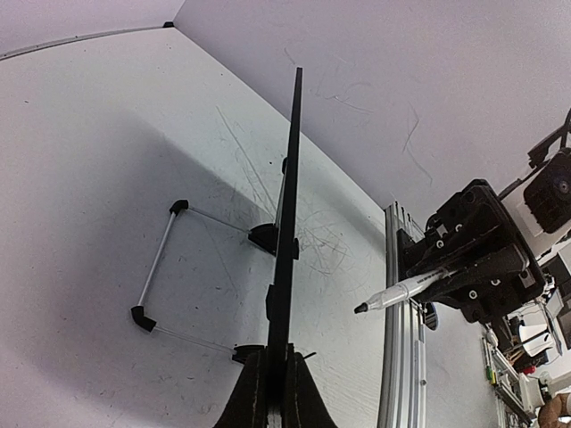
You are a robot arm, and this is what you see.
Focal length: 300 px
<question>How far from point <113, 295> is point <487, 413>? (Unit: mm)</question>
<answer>848</answer>
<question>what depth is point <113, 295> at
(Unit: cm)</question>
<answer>23.4</answer>
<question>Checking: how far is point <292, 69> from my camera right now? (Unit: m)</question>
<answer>0.647</answer>
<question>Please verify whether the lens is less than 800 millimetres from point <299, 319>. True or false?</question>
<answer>true</answer>
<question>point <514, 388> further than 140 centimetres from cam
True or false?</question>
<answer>false</answer>
